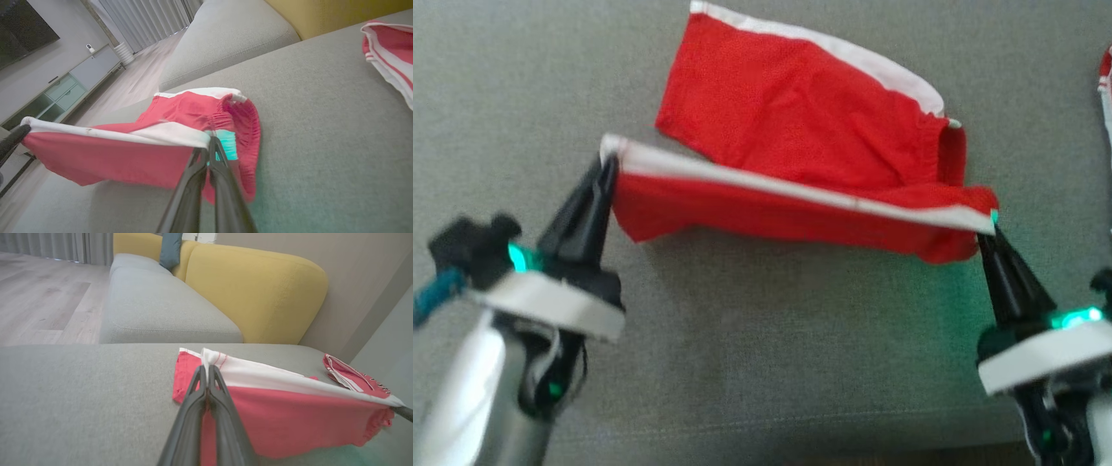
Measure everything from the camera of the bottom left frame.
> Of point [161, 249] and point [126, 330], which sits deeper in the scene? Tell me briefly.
Of the two, point [161, 249] and point [126, 330], the farther is point [161, 249].
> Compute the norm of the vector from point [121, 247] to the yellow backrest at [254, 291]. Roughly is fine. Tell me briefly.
The distance separating point [121, 247] and the yellow backrest at [254, 291] is roughly 236 cm.
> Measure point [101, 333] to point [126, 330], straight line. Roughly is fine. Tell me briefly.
The distance of point [101, 333] from point [126, 330] is about 12 cm.
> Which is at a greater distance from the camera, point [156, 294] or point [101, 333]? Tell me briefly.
Of point [156, 294] and point [101, 333], the one sitting further away is point [156, 294].
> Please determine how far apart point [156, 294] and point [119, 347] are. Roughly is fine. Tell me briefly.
The distance separating point [156, 294] and point [119, 347] is roughly 48 cm.
